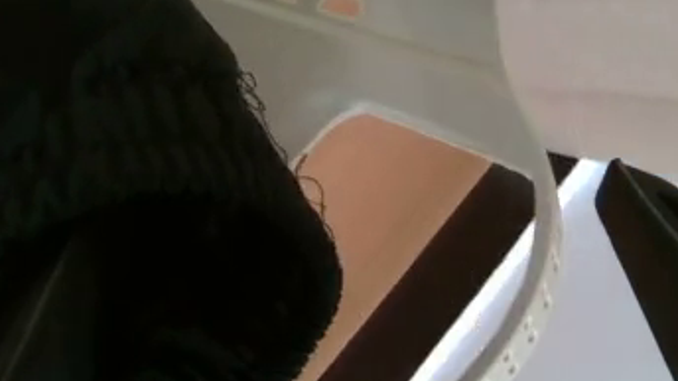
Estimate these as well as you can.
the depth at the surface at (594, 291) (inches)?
23.5 inches from the camera.
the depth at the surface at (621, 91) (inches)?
24.4 inches from the camera.
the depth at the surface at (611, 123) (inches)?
26.2 inches from the camera.
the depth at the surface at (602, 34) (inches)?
23.0 inches from the camera.
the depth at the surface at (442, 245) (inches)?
28.6 inches from the camera.
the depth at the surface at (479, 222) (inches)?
28.5 inches from the camera.
